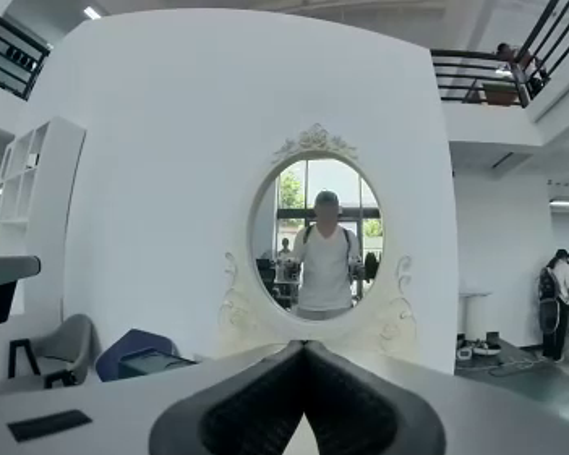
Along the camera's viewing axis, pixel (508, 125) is 1906 mm out.
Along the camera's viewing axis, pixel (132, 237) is 1029 mm out.
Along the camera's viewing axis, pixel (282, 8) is 3909 mm out.
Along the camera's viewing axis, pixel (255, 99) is 940 mm out.
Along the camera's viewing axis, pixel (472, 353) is 2444 mm out.
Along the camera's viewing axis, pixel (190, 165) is 979 mm out.
